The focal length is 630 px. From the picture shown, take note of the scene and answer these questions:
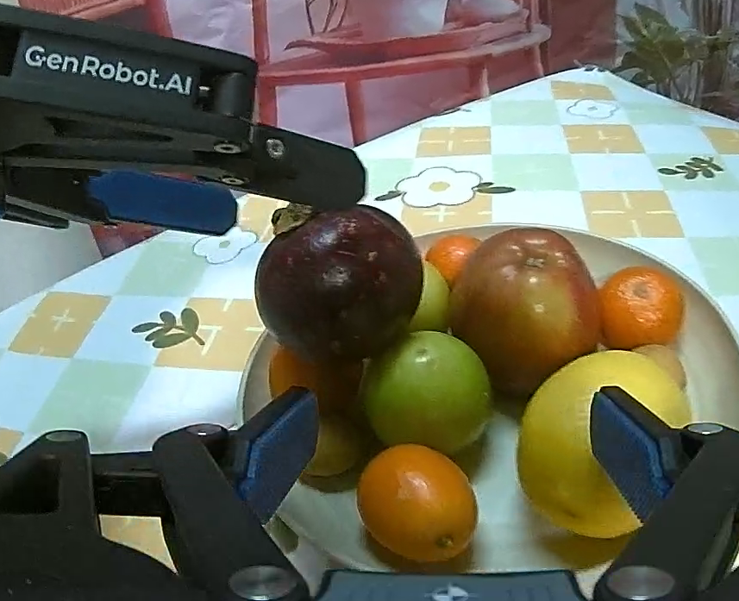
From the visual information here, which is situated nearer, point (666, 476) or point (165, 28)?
point (666, 476)

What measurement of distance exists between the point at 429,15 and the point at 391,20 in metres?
0.052

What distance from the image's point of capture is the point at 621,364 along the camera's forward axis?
180mm

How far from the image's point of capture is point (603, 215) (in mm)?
350

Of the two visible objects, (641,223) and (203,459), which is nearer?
(203,459)

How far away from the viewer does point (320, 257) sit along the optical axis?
0.198m

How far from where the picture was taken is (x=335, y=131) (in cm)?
88.7

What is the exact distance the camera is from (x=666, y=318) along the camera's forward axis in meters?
0.234

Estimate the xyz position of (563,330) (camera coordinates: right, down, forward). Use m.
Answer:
(0.066, 0.011, 0.213)

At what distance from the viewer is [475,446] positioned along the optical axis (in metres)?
0.232

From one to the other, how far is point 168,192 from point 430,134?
0.970ft

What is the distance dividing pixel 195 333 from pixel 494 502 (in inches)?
7.03

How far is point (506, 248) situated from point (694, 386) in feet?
0.301

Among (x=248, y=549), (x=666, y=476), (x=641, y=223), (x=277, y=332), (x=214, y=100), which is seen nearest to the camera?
(x=248, y=549)

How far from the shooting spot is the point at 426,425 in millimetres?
204

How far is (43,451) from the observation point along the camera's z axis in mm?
83

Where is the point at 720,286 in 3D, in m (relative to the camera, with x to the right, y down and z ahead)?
(0.171, -0.004, 0.284)

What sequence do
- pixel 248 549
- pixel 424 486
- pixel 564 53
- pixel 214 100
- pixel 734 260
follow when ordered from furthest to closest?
1. pixel 564 53
2. pixel 734 260
3. pixel 424 486
4. pixel 214 100
5. pixel 248 549

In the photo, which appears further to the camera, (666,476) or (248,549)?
(666,476)

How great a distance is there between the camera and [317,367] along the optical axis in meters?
0.225

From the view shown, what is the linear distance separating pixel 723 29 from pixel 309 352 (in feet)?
3.184

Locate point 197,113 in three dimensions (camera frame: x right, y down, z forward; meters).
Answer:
(-0.034, -0.035, 0.118)

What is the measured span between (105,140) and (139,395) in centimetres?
19.1
